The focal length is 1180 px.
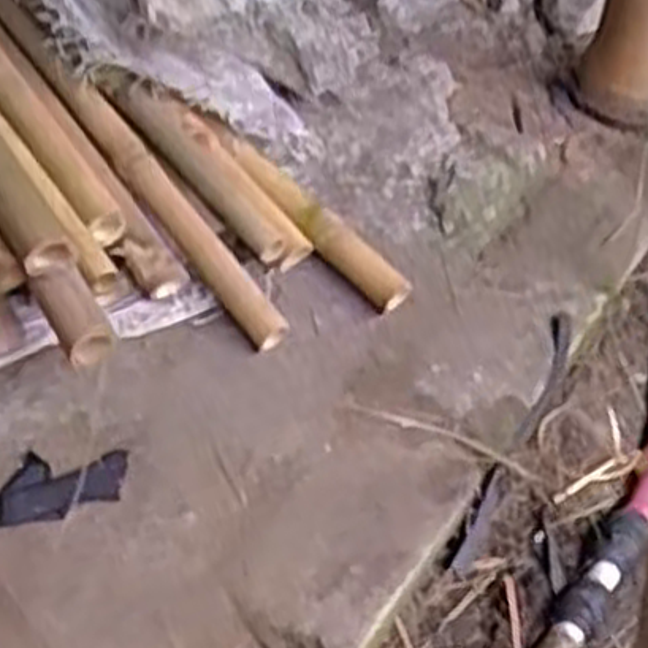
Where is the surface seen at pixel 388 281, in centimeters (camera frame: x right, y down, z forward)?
(4.7, -3.1, 88.5)

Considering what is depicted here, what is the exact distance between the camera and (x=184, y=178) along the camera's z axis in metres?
0.909

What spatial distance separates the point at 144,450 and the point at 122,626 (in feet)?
0.424

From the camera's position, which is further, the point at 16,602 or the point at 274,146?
the point at 274,146

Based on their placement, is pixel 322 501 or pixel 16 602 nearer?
pixel 16 602

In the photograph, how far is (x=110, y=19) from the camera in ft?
3.033

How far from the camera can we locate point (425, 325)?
92.5cm

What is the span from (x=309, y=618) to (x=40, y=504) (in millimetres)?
182

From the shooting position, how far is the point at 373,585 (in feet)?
2.369

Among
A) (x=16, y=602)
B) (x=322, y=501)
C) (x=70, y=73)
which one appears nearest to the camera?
(x=16, y=602)

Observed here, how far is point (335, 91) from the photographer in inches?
39.92

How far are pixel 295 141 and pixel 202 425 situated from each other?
0.282 m

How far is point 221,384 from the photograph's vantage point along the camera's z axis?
821 mm

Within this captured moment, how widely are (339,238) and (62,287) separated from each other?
252 millimetres

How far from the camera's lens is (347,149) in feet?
3.288

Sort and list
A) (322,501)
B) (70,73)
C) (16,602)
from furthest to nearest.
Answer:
(70,73) → (322,501) → (16,602)

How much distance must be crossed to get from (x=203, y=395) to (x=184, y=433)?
1.54 inches

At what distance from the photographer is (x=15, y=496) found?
72.5 centimetres

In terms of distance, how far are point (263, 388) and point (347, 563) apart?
0.505ft

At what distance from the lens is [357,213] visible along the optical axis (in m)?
0.976

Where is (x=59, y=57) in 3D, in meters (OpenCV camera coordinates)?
(-0.202, -0.202, 0.904)

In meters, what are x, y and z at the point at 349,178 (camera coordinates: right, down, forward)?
(0.020, -0.119, 0.984)
